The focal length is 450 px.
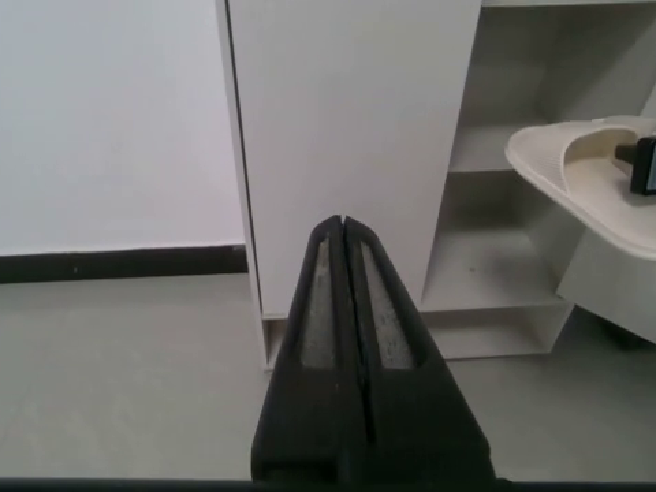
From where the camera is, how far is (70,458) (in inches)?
20.64

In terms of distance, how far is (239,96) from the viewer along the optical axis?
1.229 feet

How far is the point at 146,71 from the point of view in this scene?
0.561m

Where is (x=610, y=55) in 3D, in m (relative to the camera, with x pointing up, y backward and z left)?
(0.203, -0.487, -0.299)

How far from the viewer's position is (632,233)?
29.0cm

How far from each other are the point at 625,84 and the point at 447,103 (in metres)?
0.208

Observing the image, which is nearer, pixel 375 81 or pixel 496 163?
pixel 375 81

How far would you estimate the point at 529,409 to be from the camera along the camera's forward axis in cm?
61.9

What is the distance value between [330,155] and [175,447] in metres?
0.407

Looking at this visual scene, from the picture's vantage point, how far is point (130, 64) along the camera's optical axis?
554mm

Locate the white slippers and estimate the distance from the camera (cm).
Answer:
(610,178), 33.2 cm

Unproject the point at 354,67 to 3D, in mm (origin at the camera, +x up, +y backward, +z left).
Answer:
(149, -374, -21)

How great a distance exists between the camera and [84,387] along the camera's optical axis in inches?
23.28

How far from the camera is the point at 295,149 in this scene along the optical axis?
0.412 meters

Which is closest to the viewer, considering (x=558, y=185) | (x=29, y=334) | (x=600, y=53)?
(x=558, y=185)

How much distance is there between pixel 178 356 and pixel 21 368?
22.3 cm

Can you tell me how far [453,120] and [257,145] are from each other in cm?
18.0

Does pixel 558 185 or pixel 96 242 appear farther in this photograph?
pixel 96 242
